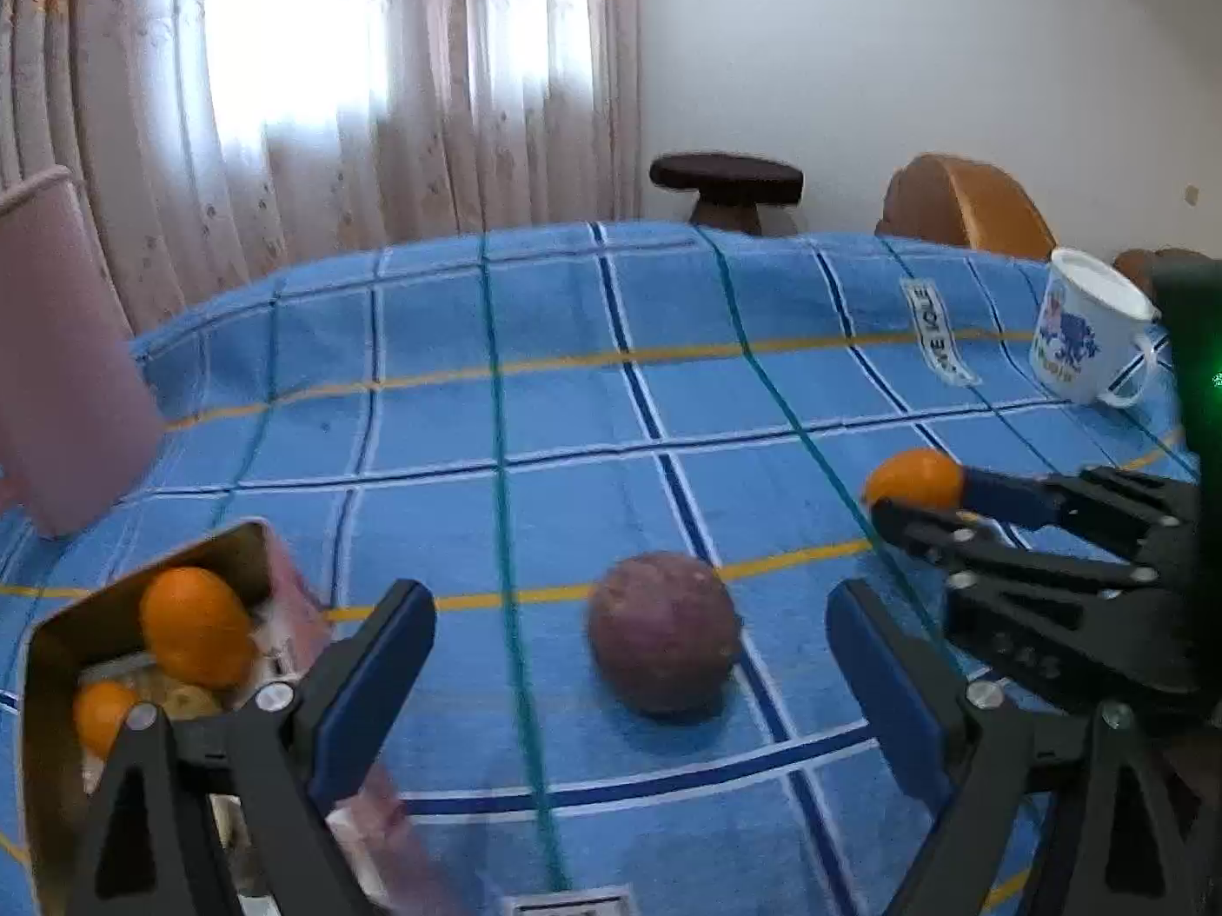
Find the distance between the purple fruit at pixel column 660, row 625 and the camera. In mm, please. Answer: 140 millimeters
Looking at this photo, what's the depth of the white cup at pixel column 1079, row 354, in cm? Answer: 28.5 centimeters
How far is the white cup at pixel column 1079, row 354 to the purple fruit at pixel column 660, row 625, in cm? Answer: 37.6 centimeters
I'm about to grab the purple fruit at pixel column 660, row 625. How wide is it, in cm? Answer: 4.4 centimeters
